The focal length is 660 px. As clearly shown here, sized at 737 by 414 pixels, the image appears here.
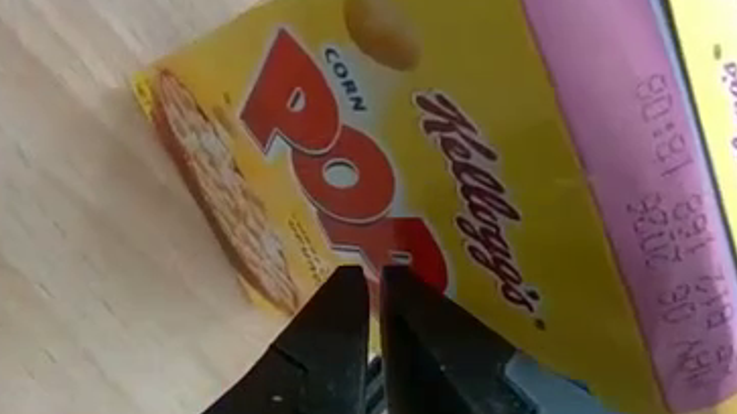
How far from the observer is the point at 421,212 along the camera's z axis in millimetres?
96

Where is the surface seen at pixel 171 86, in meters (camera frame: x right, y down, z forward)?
(-0.043, -0.026, 0.140)

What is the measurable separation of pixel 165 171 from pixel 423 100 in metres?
0.10

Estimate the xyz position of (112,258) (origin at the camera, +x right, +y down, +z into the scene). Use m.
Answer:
(-0.064, 0.013, 0.161)

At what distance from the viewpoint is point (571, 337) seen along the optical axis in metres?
0.09

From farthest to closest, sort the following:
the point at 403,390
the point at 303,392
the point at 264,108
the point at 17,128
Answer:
1. the point at 17,128
2. the point at 264,108
3. the point at 403,390
4. the point at 303,392

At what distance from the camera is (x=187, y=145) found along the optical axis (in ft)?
0.50

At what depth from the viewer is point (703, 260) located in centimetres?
7.6

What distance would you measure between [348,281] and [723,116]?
0.172 ft

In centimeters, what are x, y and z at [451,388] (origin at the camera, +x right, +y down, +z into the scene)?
(0.8, 1.9, 6.9)

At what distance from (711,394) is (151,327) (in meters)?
0.13

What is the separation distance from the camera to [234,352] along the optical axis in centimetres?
18.2

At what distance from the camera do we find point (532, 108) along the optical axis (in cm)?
7.3

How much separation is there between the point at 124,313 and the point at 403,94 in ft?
0.36

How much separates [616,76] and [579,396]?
0.108ft

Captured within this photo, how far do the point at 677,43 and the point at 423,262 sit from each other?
0.05 metres

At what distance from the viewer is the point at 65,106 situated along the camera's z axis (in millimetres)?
153

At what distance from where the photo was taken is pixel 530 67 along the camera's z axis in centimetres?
7.1

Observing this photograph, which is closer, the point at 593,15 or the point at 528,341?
the point at 593,15

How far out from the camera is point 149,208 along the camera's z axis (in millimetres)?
165

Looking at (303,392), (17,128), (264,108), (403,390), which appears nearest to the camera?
(303,392)

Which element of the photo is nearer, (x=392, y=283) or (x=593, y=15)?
(x=593, y=15)

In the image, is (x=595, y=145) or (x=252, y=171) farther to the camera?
(x=252, y=171)
